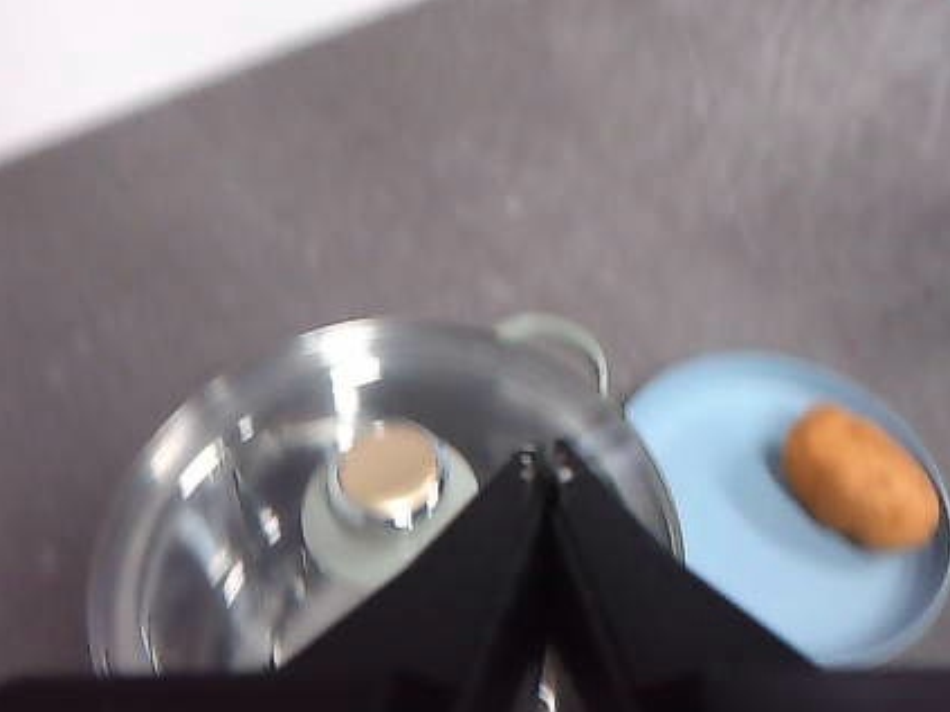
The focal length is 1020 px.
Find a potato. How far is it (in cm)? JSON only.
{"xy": [861, 477], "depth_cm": 57.0}
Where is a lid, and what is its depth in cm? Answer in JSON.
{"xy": [261, 472], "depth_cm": 47.5}
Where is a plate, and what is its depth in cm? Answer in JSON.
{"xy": [728, 450], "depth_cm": 63.5}
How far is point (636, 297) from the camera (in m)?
0.729
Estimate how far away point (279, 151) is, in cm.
81.7
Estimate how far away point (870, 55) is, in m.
0.949
